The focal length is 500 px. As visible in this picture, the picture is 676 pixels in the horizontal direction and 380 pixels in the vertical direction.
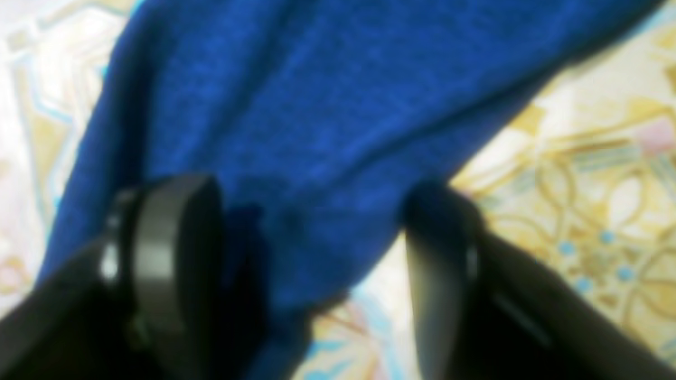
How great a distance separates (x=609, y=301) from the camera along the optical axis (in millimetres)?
109

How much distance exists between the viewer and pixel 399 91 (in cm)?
12.5

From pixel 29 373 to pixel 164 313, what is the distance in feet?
0.075

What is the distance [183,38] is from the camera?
13.8 cm

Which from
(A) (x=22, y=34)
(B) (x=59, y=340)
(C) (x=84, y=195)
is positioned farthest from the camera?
(A) (x=22, y=34)

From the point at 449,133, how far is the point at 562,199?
3.0 centimetres

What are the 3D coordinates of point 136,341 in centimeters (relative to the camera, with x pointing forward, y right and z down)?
(8.3, -3.6, 2.7)

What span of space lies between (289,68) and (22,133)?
0.085m

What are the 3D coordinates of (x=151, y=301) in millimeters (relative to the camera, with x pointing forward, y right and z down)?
(79, -31, 19)

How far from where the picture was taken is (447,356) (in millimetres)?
85

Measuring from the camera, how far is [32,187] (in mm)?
141

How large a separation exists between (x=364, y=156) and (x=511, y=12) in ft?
0.161

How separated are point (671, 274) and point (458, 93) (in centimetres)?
6.0

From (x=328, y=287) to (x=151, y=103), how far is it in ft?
0.216

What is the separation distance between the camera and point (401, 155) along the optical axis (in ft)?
0.388

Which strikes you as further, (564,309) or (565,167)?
(565,167)

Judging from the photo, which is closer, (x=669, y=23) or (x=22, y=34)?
(x=669, y=23)

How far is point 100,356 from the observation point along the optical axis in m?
0.076

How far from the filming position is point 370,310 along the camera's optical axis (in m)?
0.117

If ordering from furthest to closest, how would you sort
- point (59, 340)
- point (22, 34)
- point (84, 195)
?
point (22, 34) > point (84, 195) > point (59, 340)

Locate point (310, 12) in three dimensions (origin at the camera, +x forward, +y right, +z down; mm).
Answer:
(135, -8, -46)

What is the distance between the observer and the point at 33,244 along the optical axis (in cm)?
13.6

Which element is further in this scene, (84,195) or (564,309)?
(84,195)
